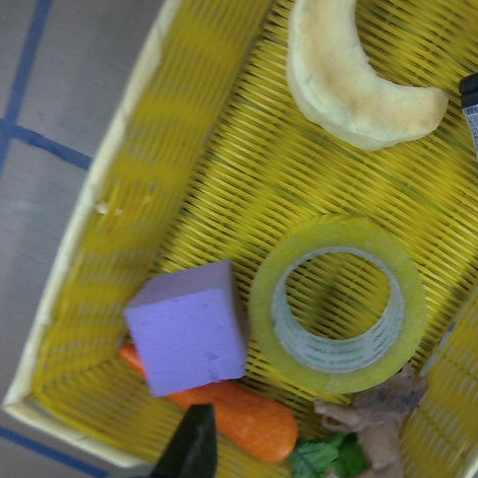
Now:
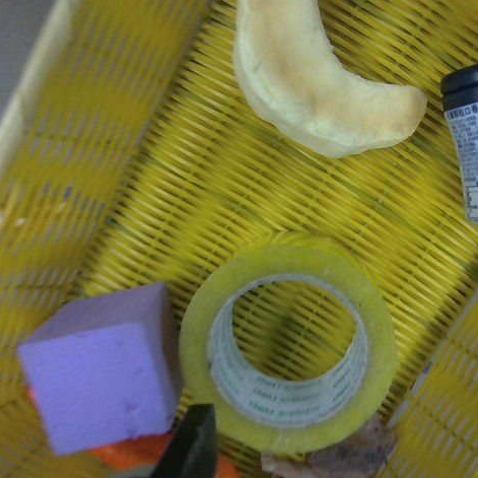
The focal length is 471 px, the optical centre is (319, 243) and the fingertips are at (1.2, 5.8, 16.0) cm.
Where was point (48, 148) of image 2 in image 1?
[139, 152]
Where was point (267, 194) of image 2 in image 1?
[313, 183]
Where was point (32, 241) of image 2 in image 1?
[126, 227]
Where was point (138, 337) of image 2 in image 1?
[218, 301]
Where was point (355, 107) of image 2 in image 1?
[388, 108]
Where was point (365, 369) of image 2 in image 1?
[401, 323]
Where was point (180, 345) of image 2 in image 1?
[249, 307]
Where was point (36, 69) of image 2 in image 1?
[134, 89]
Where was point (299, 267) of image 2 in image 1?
[346, 241]
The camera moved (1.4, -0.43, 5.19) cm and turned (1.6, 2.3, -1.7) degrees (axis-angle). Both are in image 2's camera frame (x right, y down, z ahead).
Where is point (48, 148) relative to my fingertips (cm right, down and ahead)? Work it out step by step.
Same point in image 1: (139, 152)
Lens distortion: small
Without the rotation = (139, 152) rotated by (-1.6, -2.3, 1.7) degrees = (121, 159)
Parallax in x = 121 − 48 = 73 px
Pixels from centre = 121 − 319 = -198 px
Depth = (focal length × move right − pixels from centre × move ahead) ÷ parallax = (471 × 1.4 − (-198) × 5.19) ÷ 73 = (659.4 − (-1027.62)) ÷ 73 = 1687.02 ÷ 73 = 23.1 cm
Right of the camera = (x − centre x) × depth ÷ focal length = (48 − 319) × 23.1 ÷ 471 = -13.3 cm
Down from the camera = (y − centre y) × depth ÷ focal length = (148 − 243) × 23.1 ÷ 471 = -4.7 cm
Offset = (right, down, depth) − fingertips = (-13.3, -4.7, 23.1) − (1.2, 5.8, 16.0) = (-14.5, -10.5, 7.1) cm
Would the fingertips close on that exact spot? no
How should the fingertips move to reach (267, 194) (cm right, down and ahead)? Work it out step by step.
Same point in image 1: (313, 183)
Lens distortion: small
Without the rotation = (313, 183) rotated by (-1.6, -2.3, 1.7) degrees = (296, 196)
Parallax in x = 296 − 267 = 29 px
Pixels from centre = 296 − 319 = -23 px
Depth = (focal length × move right − pixels from centre × move ahead) ÷ parallax = (471 × 1.4 − (-23) × 5.19) ÷ 29 = (659.4 − (-119.37)) ÷ 29 = 778.77 ÷ 29 = 26.9 cm
Right of the camera = (x − centre x) × depth ÷ focal length = (267 − 319) × 26.9 ÷ 471 = -3.0 cm
Down from the camera = (y − centre y) × depth ÷ focal length = (194 − 243) × 26.9 ÷ 471 = -2.8 cm
Offset = (right, down, depth) − fingertips = (-3.0, -2.8, 26.9) − (1.2, 5.8, 16.0) = (-4.2, -8.6, 10.9) cm
Would the fingertips close on that exact spot? no
